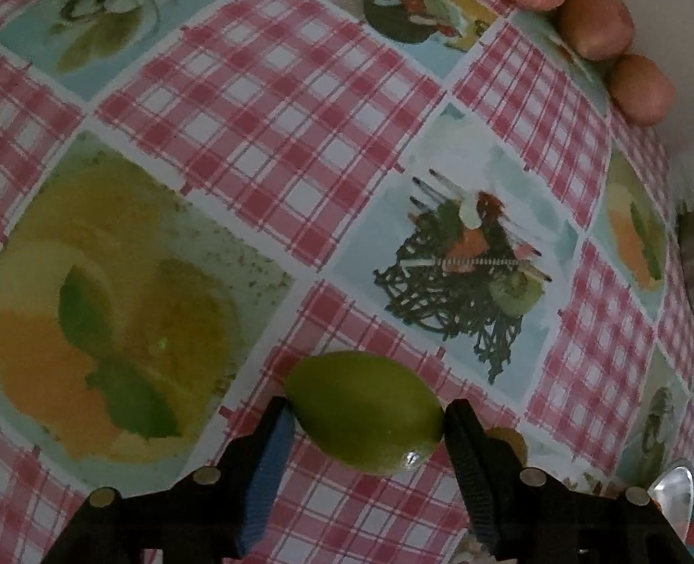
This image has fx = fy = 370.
Q1. Is the surface at (244, 421) farther from the camera than the surface at (338, 447), or is it the other way around?
A1. surface at (244, 421)

Q2. Which is the more faraway one, the surface at (222, 228) or the surface at (388, 439)?
A2. surface at (222, 228)

Q3. Not the pixel distance, the real one: how far is the surface at (388, 439) from the surface at (294, 62), in centimeters? Round it. Digits only.
A3. 16

Q4. Estimate how far from the lens the surface at (294, 62) is. (in centimeters) Round it. Digits only.
A4. 15

Q5. From where this photo was taken, how far away is the surface at (113, 367), in centimeters? Round it. Digits only.
A5. 11

Q6. In this photo, does the surface at (115, 285) lie less than 6 centimeters from the point the shot was taken from? Answer yes or no.
A6. no

Q7. Can you measure the surface at (115, 285) to the surface at (244, 421), in centimeters? Round it. Digits only.
A7. 7

